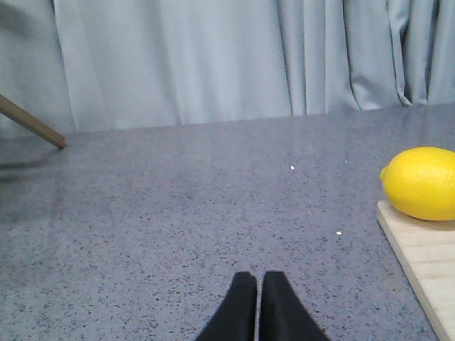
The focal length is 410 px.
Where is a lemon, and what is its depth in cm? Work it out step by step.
Pixel: (431, 183)
Opposite edges: (436, 148), (436, 220)
Apparent size = 220 − 148 = 72 px
Real size ≈ 6.3 cm
Distance = focal length × real size ÷ apparent size = 410 × 6.3 ÷ 72 = 35.9 cm
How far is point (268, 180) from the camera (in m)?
0.51
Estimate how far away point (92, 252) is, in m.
0.41
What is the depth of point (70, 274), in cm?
38.0
